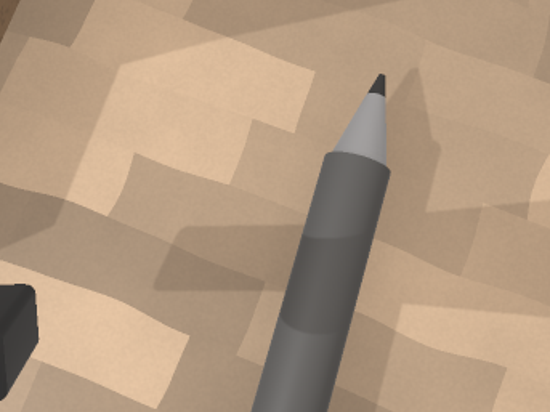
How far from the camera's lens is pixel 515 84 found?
16.8 centimetres

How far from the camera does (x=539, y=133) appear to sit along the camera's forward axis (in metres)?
0.17

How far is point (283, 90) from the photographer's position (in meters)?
0.17

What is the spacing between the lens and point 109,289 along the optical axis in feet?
0.51

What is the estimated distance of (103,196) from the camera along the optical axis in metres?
0.16

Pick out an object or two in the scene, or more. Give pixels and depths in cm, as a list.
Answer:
- marker (308,342): 14.2 cm

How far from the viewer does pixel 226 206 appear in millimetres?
160
